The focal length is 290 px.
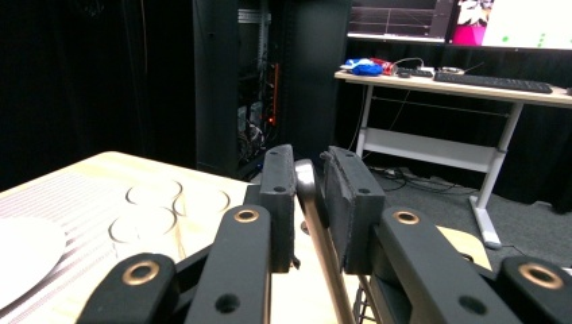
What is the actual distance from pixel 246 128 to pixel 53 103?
99.0 centimetres

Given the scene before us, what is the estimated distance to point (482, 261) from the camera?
0.416m

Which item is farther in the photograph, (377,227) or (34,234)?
(34,234)

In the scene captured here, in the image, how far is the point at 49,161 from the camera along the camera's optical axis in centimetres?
125.0

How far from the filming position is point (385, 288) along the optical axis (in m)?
0.071

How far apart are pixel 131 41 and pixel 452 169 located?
202.6 centimetres

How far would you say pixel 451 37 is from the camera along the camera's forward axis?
1475 mm

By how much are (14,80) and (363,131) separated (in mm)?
1650

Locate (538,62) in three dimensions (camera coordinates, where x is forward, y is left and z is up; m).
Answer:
(1.506, -1.319, 0.519)

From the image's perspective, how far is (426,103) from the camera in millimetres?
1714

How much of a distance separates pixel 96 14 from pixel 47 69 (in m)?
0.312

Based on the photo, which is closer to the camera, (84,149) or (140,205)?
(140,205)

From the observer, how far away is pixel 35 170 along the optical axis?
3.980 feet

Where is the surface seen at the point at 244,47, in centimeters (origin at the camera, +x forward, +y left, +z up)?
(182.5, 24.7, 71.8)

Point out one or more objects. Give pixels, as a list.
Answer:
- thin metal handle [310, 203]

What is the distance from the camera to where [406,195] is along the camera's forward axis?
5.984 feet

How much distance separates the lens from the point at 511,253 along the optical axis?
1.362 m
